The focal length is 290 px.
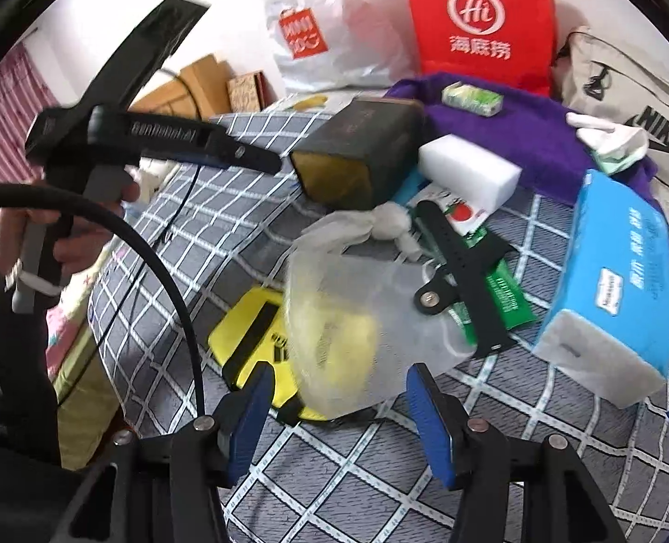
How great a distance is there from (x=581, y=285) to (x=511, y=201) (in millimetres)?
136

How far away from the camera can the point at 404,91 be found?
0.319m

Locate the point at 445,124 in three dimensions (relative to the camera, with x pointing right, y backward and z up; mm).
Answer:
(108, -243, 148)

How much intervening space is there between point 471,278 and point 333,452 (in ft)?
0.460

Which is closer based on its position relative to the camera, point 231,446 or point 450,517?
point 231,446

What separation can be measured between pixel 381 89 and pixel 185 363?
0.499 meters

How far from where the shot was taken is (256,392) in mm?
92

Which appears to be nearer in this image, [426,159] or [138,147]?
[138,147]

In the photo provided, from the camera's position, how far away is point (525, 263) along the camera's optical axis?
0.181m

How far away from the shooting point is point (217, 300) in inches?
8.56

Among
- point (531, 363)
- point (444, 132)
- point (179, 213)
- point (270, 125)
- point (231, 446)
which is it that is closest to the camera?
point (231, 446)

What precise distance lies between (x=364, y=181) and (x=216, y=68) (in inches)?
36.15

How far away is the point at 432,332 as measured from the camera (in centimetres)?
16.5

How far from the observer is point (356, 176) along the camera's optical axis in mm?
211

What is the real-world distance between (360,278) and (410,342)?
0.054m

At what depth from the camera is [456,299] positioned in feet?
0.567

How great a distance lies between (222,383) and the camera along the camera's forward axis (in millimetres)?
178

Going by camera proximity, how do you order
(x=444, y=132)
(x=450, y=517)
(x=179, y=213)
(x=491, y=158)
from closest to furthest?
(x=450, y=517) < (x=491, y=158) < (x=444, y=132) < (x=179, y=213)

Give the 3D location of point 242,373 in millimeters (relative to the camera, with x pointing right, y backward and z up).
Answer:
(-58, -166, -63)

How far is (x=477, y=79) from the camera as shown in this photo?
32.7 centimetres

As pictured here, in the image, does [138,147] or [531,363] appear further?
[531,363]

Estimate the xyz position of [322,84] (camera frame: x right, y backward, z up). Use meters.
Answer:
(-0.023, -0.453, 0.349)

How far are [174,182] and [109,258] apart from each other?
0.155 metres
